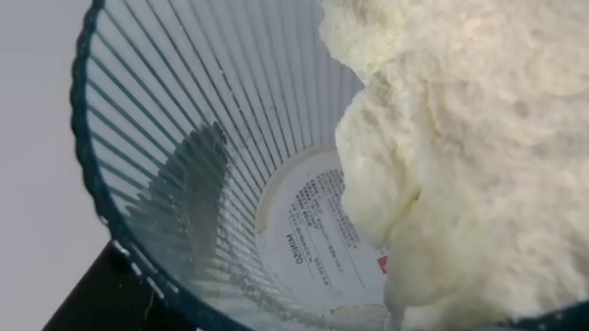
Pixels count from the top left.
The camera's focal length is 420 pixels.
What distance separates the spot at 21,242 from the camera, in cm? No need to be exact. approximately 38 centimetres
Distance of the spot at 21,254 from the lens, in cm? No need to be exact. approximately 38 centimetres
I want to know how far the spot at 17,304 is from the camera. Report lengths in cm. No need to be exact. approximately 38 centimetres
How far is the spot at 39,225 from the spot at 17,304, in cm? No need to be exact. approximately 8 centimetres
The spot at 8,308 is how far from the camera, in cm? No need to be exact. approximately 38 centimetres
